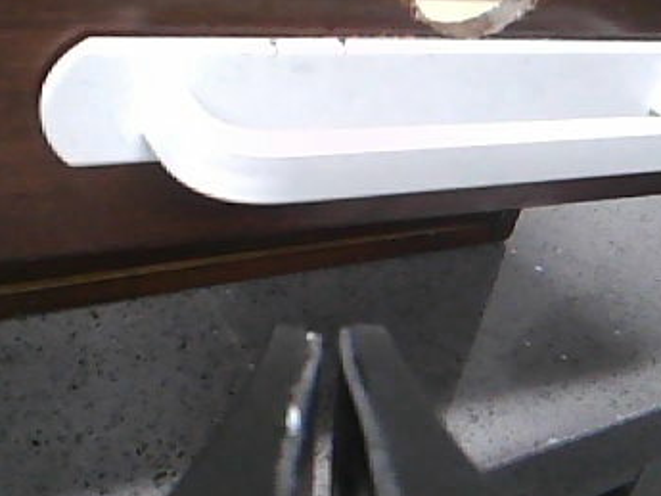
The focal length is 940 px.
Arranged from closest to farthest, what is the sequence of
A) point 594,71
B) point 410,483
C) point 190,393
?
point 410,483 → point 594,71 → point 190,393

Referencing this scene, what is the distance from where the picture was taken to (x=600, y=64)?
0.26m

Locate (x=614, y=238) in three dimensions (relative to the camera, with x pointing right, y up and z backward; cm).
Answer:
(15.8, 0.6, -53.0)

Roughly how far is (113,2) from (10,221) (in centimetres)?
5.4

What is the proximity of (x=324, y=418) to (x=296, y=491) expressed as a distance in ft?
0.05

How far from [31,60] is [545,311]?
32.2cm

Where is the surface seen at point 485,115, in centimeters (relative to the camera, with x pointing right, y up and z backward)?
(4.2, 3.5, -25.0)

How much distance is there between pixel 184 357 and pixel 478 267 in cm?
16.6

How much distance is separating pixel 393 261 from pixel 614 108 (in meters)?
0.20

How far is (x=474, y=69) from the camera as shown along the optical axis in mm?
238

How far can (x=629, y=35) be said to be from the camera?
0.877ft

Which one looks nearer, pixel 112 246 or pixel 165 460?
pixel 112 246

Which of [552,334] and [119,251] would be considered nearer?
[119,251]

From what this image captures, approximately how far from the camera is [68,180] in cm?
20.6

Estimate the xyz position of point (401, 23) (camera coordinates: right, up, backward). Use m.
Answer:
(0.017, 0.054, -0.224)

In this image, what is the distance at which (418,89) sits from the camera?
0.23 m

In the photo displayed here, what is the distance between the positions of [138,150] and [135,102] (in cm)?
1.2

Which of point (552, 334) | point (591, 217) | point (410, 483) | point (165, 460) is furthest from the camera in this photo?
point (591, 217)

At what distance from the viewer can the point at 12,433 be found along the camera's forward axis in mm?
327

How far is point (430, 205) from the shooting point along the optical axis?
243mm

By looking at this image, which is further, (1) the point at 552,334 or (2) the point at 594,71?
(1) the point at 552,334

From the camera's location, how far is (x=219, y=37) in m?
0.20

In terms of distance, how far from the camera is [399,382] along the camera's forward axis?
0.10 metres
